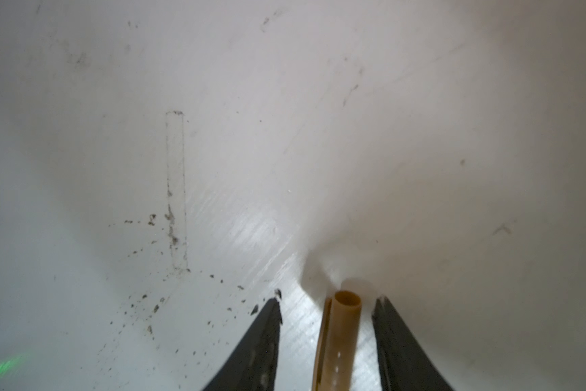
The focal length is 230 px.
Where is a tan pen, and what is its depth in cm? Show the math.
Pixel: (342, 306)
Endpoints: (318, 339), (356, 345)
Apparent size = √((356 − 318)² + (345 − 339)²) = 38 px
True size ≈ 1.7 cm
Distance = focal length × true size / apparent size = 230 × 1.7 / 38 = 10.3 cm
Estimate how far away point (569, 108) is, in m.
0.083
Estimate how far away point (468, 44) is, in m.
0.091
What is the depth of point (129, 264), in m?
0.139
